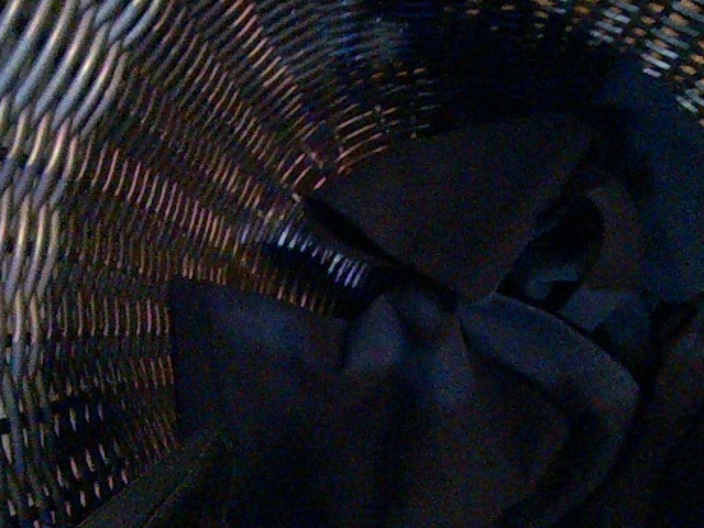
Operator: Reading the photo left to right like a line of English text, do you come to the clothes at (465,380) after or before the photo's centre?
Robot: after
Operator: To look directly at the wicker basket at (72,150), should a person facing the camera head-on turn right or left?
Robot: right
